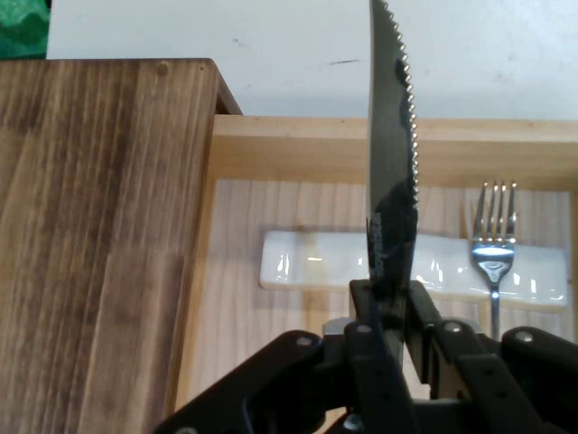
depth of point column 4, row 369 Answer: 322 mm
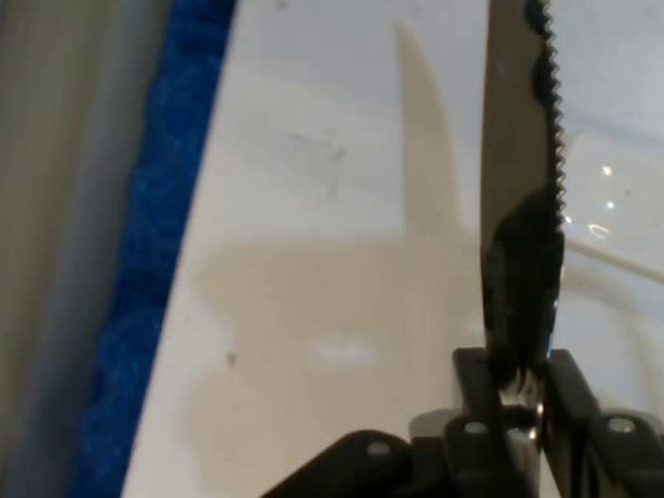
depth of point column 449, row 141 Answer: 277 mm
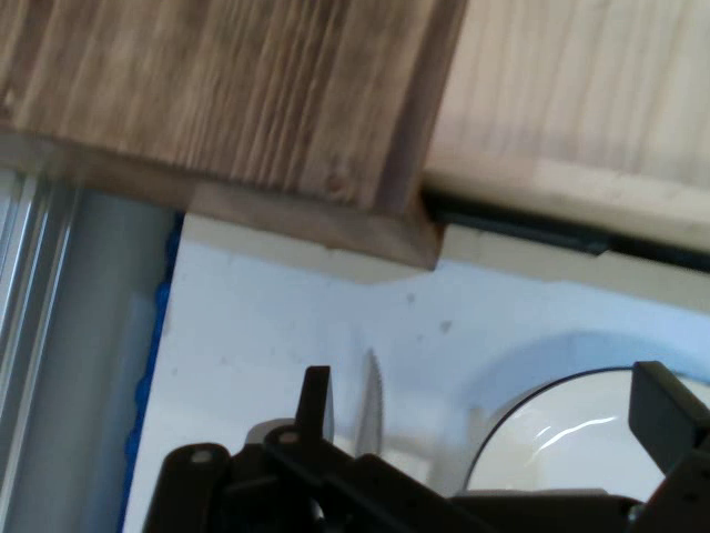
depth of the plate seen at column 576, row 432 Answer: 368 mm
